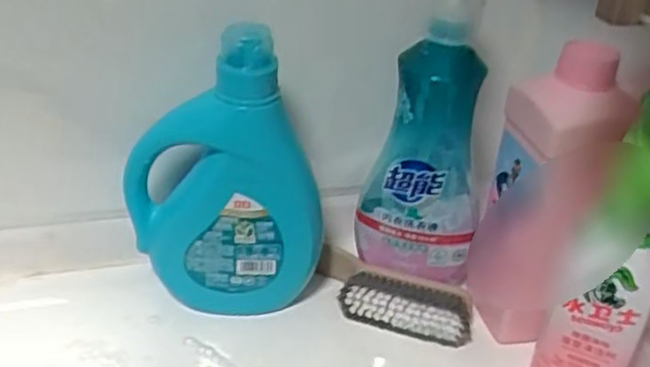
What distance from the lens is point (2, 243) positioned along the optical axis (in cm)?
60.5

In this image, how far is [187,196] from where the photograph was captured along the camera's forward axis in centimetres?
55.3

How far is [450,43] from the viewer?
531mm

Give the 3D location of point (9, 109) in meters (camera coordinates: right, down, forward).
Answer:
(-0.262, -0.061, 0.589)

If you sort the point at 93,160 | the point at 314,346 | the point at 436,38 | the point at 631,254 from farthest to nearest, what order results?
1. the point at 93,160
2. the point at 314,346
3. the point at 436,38
4. the point at 631,254

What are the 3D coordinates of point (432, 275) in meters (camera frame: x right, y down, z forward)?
(0.093, 0.079, 0.609)

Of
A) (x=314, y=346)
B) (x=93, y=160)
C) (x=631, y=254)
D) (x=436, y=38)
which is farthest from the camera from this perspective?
(x=93, y=160)

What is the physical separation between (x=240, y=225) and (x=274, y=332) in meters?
0.104

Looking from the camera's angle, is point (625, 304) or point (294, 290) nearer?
point (625, 304)

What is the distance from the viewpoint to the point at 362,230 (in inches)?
23.95

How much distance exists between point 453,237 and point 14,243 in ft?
1.220

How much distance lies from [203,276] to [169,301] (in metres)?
0.058

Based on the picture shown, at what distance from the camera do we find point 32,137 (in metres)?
0.634

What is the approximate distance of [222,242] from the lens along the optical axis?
550mm

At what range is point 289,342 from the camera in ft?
1.902

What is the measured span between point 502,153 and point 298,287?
0.655 ft

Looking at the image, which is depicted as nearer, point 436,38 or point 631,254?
point 631,254

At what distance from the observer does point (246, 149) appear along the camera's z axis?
528 millimetres

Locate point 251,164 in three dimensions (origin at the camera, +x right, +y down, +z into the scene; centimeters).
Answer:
(-5.6, -1.4, 53.7)

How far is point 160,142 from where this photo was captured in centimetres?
53.2

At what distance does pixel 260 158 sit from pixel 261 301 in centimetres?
12.9

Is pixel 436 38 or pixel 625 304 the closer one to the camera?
pixel 625 304

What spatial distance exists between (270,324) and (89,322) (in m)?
0.154
